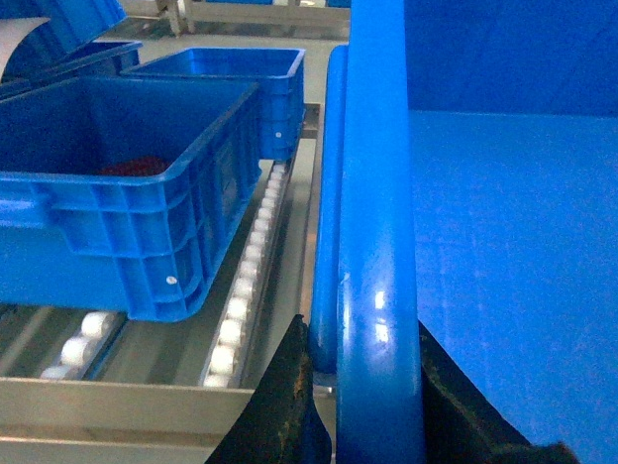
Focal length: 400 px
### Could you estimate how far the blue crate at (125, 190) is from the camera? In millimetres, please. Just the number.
334

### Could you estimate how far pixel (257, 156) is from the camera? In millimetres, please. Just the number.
717

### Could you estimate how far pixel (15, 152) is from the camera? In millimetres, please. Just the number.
577

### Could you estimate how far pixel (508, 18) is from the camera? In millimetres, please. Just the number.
246

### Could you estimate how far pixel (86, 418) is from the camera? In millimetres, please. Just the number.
374

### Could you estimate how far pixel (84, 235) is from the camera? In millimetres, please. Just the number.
369

